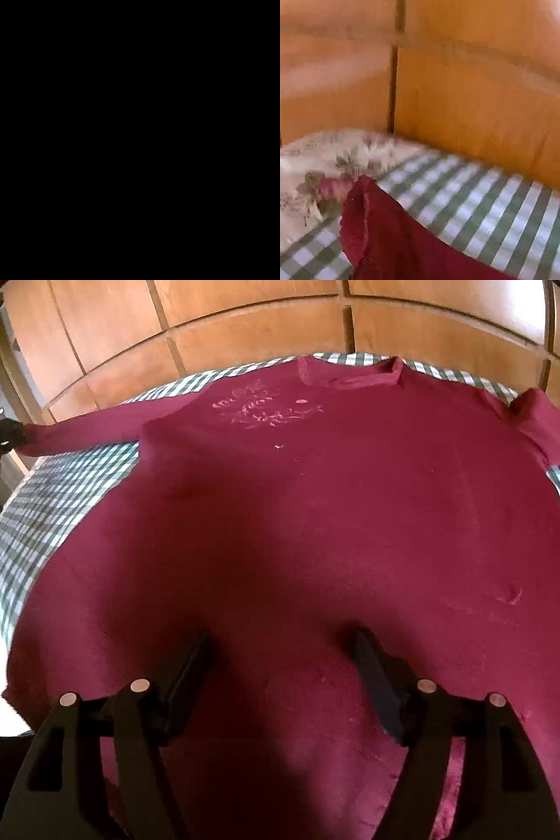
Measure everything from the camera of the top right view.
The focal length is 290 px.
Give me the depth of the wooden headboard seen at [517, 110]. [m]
The camera is separated from the wooden headboard seen at [517, 110] by 0.408 metres.
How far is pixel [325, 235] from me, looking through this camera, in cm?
In camera coordinates, pixel [325, 235] has a depth of 22.6 centimetres.
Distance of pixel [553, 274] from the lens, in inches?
The camera sees pixel [553, 274] at a depth of 8.8 inches.
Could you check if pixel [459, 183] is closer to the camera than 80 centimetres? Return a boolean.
True
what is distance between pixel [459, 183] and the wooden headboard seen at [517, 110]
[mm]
Going straight from pixel [459, 183] to the wooden headboard seen at [517, 110] covers 161 millimetres.
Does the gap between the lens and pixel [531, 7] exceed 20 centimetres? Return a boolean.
True
